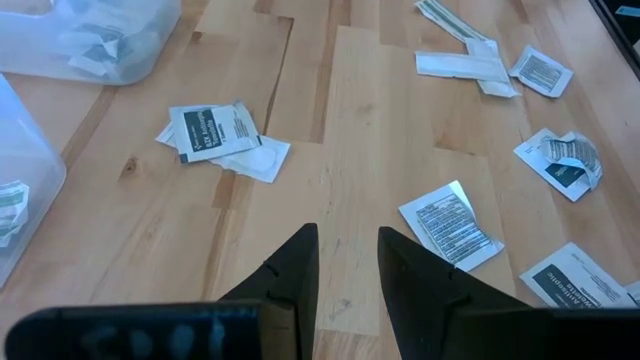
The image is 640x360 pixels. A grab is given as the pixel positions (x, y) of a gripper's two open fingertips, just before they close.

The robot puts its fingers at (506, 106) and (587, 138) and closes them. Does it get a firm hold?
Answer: No

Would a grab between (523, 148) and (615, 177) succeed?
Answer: Yes

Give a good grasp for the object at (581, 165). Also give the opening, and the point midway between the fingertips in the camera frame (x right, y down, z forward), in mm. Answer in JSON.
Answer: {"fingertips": [[520, 141], [617, 171]], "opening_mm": 79, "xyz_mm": [199, -21, 260]}

